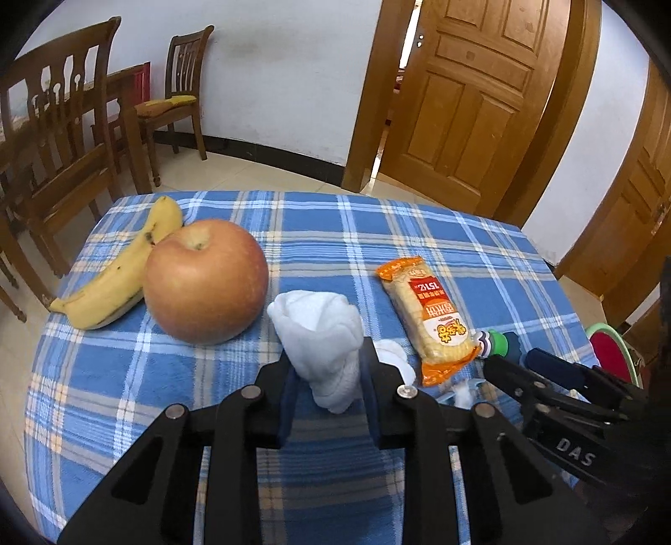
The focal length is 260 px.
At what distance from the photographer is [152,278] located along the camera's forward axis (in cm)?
10.0

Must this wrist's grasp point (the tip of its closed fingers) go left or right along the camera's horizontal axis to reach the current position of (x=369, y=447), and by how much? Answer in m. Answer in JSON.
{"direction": "right", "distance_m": 0.020}

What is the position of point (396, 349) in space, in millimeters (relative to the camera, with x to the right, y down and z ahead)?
(36, 40, 138)

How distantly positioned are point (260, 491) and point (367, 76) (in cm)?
129.6

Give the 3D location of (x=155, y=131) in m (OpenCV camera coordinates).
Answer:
(-1.380, -1.137, 1.412)

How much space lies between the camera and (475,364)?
160 mm

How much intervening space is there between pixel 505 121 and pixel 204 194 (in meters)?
1.438

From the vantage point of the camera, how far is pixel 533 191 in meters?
0.906

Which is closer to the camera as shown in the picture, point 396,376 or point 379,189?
point 396,376

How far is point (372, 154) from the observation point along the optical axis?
127.9 cm

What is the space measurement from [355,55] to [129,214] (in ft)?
3.844

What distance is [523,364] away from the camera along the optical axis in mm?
164

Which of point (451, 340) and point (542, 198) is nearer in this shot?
point (451, 340)

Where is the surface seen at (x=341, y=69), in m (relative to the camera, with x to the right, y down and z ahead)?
(0.041, -0.966, 0.910)

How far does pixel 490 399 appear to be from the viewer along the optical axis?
0.464 ft

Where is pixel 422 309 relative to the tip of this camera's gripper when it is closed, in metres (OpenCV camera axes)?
(0.058, -0.014, 0.028)

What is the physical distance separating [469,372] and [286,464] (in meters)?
0.134

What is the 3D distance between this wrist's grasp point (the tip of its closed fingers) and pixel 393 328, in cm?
5.8

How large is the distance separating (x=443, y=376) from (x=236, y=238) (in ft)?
0.463

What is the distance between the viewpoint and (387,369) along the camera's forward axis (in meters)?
0.092

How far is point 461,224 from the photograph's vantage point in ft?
0.930

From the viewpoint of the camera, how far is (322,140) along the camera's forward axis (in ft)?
4.012

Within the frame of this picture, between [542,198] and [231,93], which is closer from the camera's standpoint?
[542,198]

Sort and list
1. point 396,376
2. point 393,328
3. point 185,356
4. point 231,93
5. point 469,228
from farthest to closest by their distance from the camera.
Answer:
point 231,93 > point 469,228 > point 393,328 > point 185,356 > point 396,376

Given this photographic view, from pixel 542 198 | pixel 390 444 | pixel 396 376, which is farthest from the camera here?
pixel 542 198

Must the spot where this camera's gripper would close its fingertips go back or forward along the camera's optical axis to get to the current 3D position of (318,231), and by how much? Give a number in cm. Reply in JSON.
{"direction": "forward", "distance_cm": 9.3}

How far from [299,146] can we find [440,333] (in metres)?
1.399
